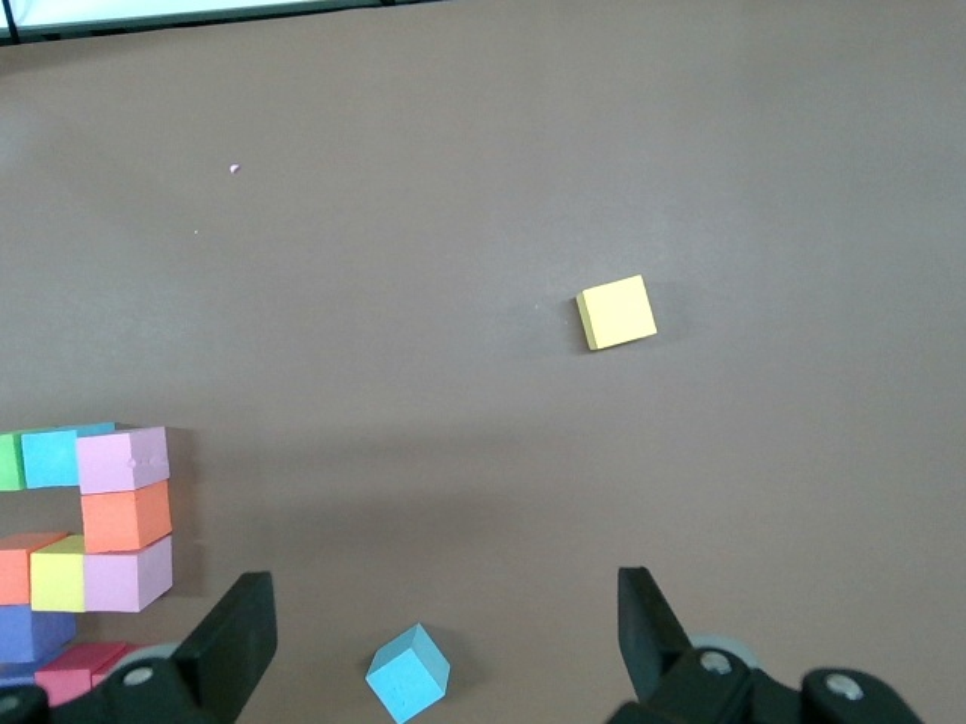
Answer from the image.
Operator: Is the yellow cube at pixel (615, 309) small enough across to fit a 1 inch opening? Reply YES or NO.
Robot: NO
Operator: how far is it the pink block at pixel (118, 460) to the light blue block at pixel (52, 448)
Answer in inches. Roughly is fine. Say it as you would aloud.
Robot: three inches
